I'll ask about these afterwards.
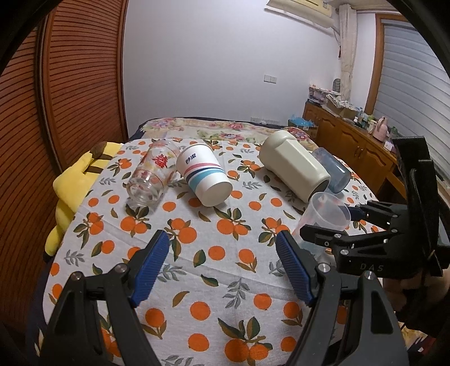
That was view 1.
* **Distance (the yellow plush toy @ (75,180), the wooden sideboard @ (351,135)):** 198.8 cm.
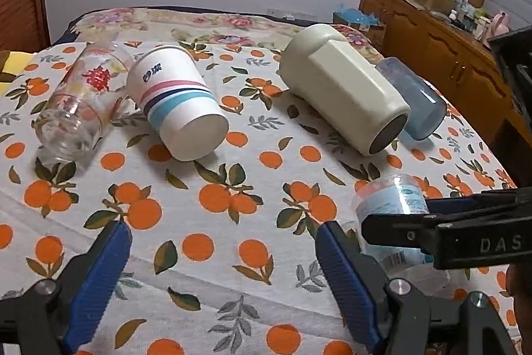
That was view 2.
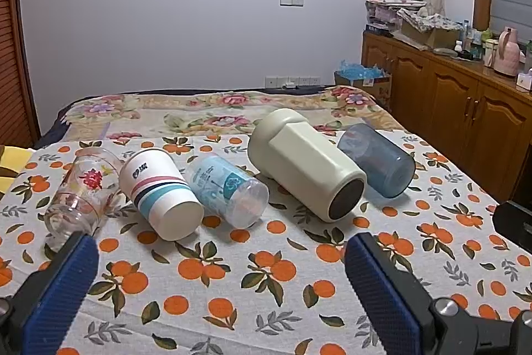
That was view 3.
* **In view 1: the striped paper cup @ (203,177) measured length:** 10.3 cm.
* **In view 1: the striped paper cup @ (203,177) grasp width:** 5.6 cm.
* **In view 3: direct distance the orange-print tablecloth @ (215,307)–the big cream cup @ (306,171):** 16.8 cm.
